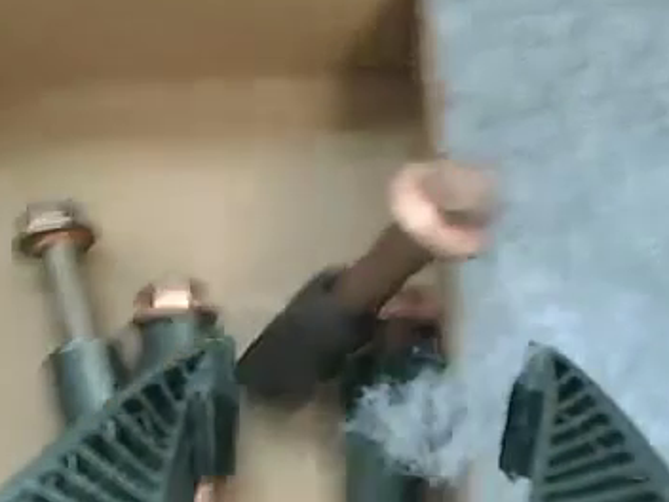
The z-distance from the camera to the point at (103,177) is 21.8 centimetres.
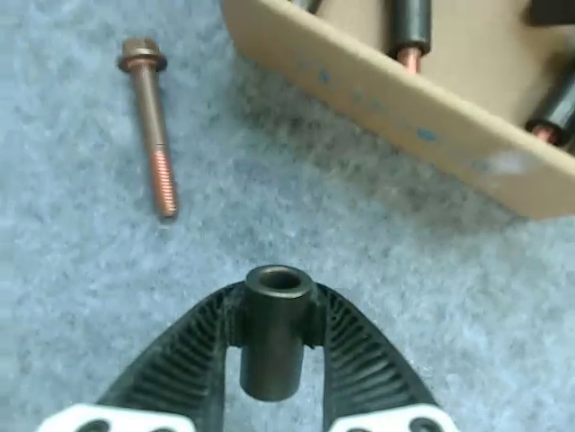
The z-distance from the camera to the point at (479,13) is 17.7 centimetres.
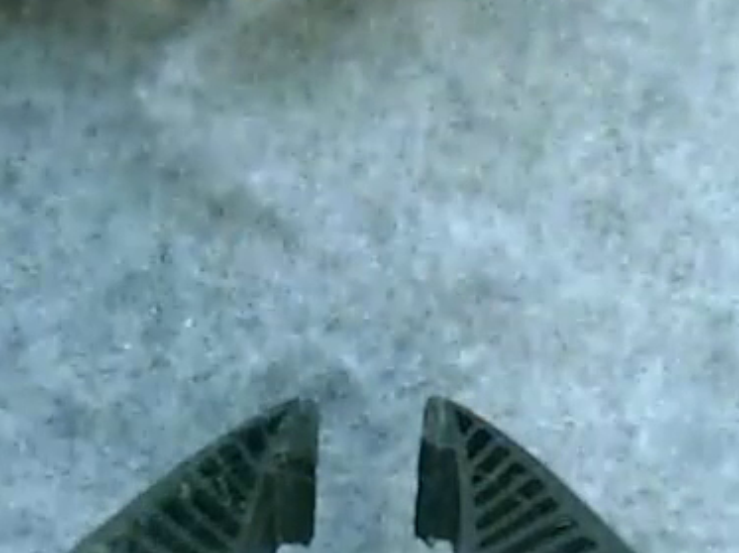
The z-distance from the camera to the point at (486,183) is 13.7 centimetres.
